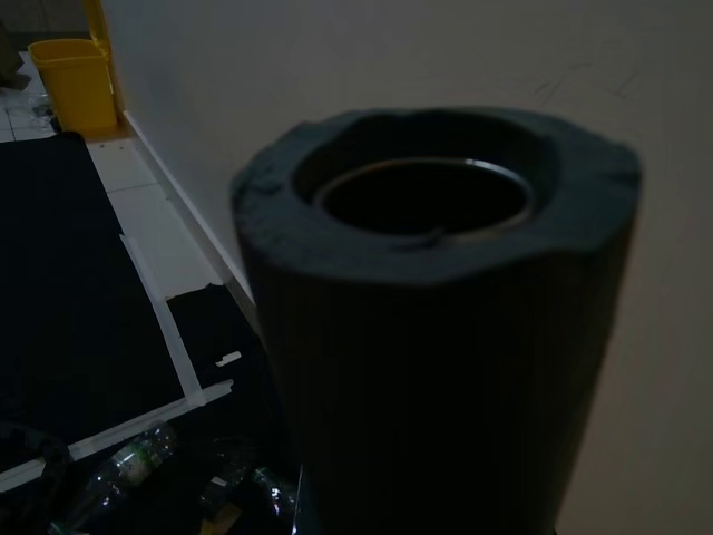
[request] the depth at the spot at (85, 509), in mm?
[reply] 638 millimeters.
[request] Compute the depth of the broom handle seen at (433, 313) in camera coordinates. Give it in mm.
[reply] 64 millimeters.
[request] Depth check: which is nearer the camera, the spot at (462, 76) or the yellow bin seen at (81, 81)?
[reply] The spot at (462, 76).
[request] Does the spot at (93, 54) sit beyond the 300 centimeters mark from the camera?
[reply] No.
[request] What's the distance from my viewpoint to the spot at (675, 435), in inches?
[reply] 11.7 inches.
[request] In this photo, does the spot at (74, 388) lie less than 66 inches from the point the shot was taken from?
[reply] Yes.
